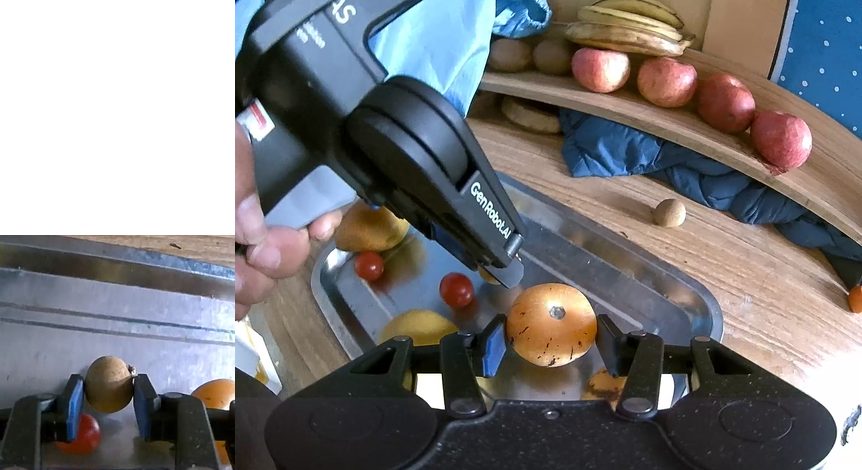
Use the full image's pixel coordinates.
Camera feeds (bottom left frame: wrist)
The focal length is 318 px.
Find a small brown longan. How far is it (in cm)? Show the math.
Location: (109, 384)
Endpoints: (106, 412), (110, 355)
Apparent size = sqrt((110 - 106)^2 + (412 - 355)^2) = 57 px
Physical size: about 2.7 cm
Depth = focal length * physical size / apparent size = 318 * 2.7 / 57 = 15.1 cm
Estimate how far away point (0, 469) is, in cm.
6.1
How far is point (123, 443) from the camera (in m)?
0.178
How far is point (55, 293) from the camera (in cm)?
19.5
